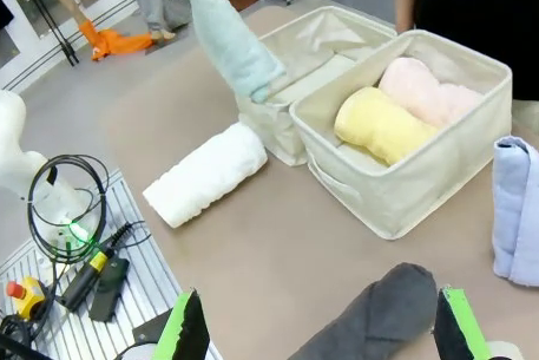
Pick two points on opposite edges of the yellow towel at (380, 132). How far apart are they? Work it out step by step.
True size ≈ 8.4 cm
Endpoints: (369, 150), (398, 105)
Apparent size = √((398 − 369)² + (150 − 105)²) = 54 px
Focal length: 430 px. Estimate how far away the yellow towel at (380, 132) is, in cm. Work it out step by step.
Distance from the camera = focal length × true size ÷ apparent size = 430 × 8.4 ÷ 54 = 66.9 cm
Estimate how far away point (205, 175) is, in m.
0.683
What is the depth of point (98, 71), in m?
3.245
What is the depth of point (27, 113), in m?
3.193
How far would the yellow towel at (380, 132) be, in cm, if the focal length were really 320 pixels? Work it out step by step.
Distance from the camera = focal length × true size ÷ apparent size = 320 × 8.4 ÷ 54 = 49.8 cm
